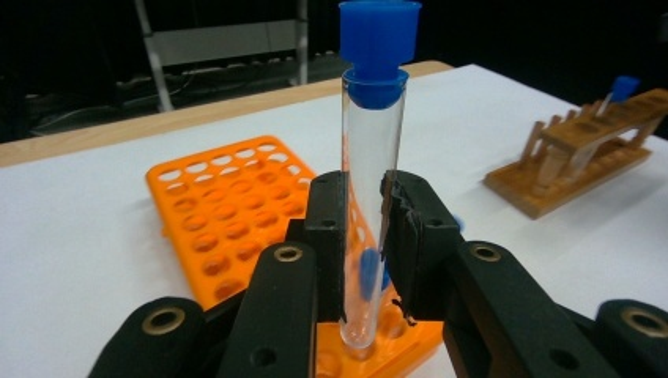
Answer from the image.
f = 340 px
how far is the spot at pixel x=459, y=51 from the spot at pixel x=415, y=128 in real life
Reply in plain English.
About 105.6 centimeters, straight-line.
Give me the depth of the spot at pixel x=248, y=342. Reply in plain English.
Approximately 5.0 centimeters.
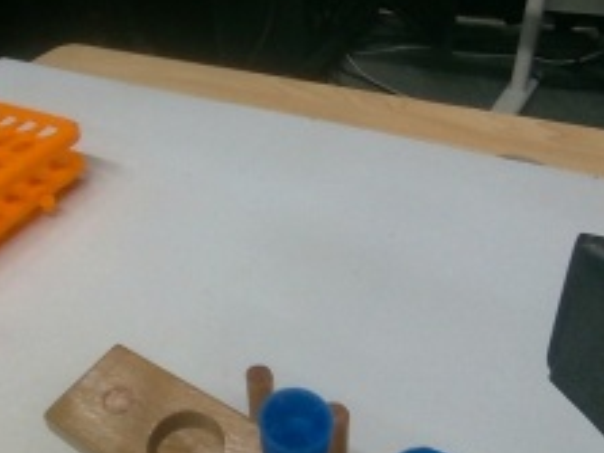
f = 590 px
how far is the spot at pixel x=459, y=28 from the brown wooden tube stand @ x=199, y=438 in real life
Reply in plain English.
About 227.4 centimeters, straight-line.
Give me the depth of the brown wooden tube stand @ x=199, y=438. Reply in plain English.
Approximately 17.7 centimeters.
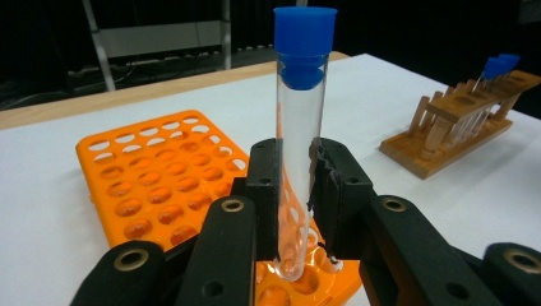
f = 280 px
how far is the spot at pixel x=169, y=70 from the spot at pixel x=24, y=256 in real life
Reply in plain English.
About 204.8 centimeters, straight-line.
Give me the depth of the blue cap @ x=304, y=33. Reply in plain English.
Approximately 6.0 centimeters.
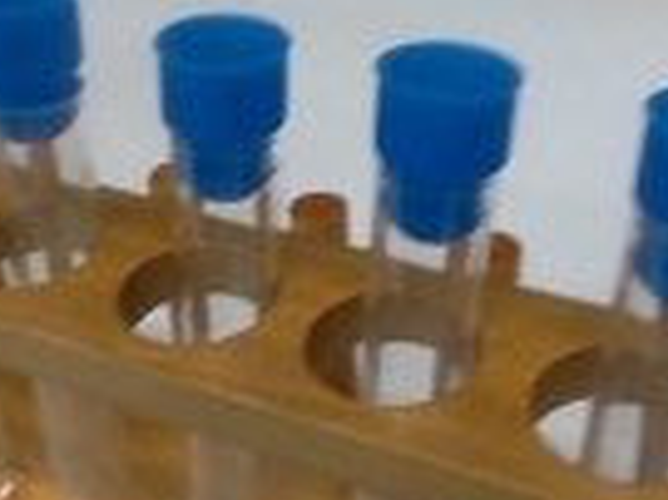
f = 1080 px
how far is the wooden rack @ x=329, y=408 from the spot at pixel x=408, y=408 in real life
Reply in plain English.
About 0.9 centimeters, straight-line.
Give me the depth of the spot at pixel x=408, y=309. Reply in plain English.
Approximately 13.0 centimeters.
